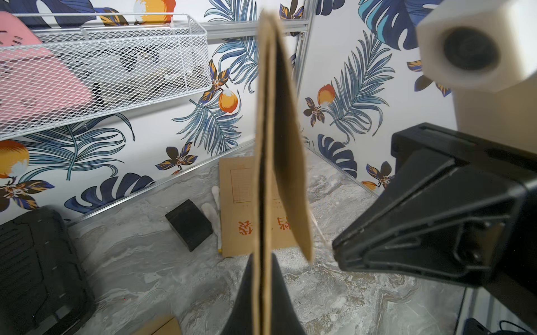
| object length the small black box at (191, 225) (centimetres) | 10 |
